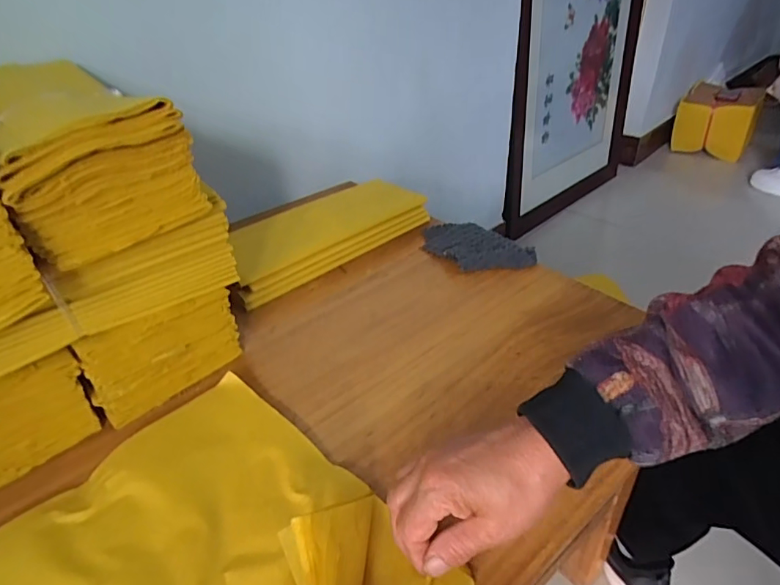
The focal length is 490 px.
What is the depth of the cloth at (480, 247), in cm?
70.1
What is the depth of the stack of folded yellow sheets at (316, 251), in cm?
71.5
